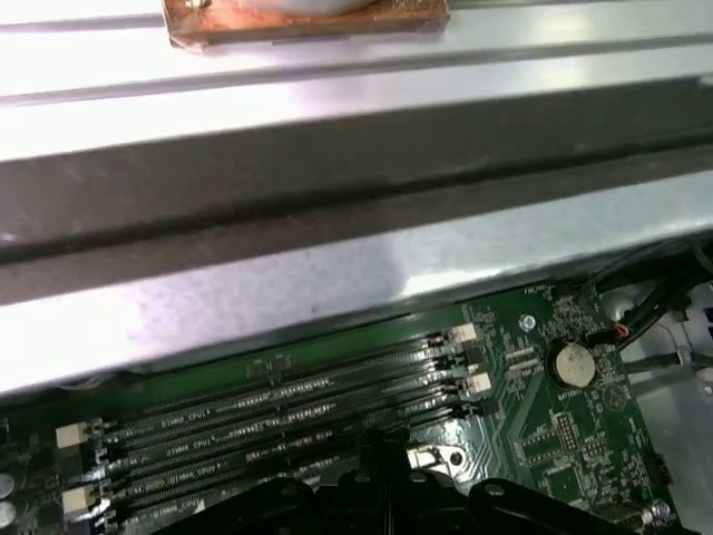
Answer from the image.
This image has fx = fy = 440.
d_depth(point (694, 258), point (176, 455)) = 7.9 centimetres
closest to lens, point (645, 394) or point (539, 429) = Point (539, 429)
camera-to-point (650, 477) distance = 20.2 centimetres
